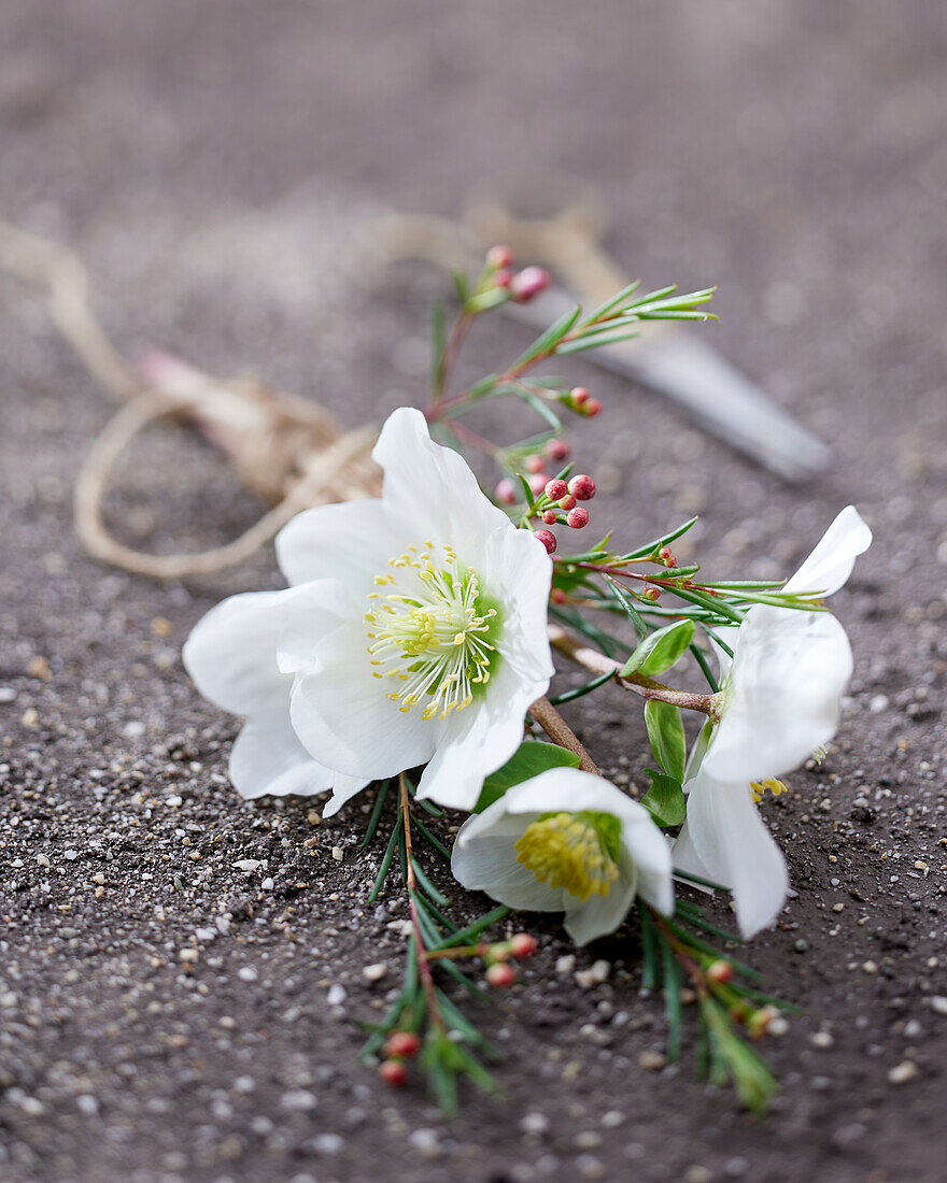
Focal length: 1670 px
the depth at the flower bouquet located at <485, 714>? 10.6 inches
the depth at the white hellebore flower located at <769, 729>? 9.8 inches
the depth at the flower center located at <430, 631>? 10.8 inches
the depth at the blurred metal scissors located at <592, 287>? 18.1 inches
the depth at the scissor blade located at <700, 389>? 16.4 inches
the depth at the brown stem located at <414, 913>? 10.6 inches
